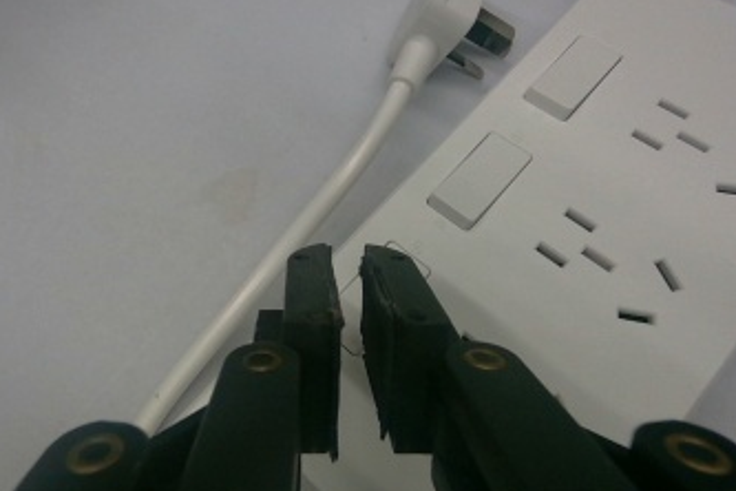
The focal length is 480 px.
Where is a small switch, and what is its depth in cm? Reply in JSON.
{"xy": [469, 191], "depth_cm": 13.0}
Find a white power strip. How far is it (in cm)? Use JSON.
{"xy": [582, 217], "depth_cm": 12.4}
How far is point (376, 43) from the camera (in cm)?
18.5
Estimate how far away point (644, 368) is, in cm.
11.0
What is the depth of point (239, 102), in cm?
18.3
